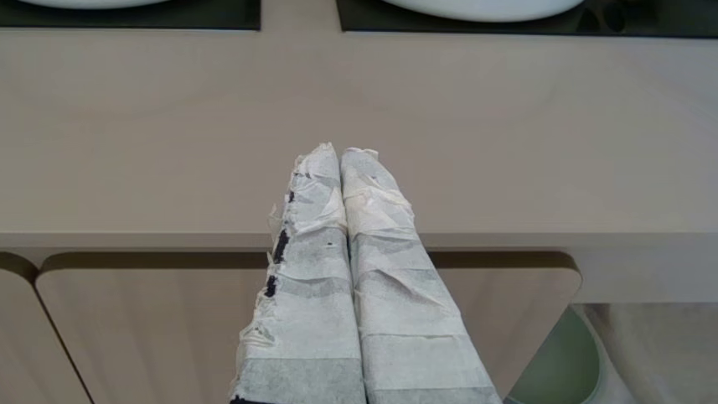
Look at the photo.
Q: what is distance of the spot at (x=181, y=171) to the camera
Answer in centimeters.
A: Its depth is about 39.0 cm.
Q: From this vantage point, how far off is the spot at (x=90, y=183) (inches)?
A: Around 14.6 in.
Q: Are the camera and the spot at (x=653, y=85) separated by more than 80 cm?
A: No
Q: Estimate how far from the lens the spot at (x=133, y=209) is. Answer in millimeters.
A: Close to 359 mm.
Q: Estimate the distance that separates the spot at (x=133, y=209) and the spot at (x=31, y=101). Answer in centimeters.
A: ~16.6 cm
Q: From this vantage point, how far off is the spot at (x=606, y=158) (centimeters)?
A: About 45.4 cm.
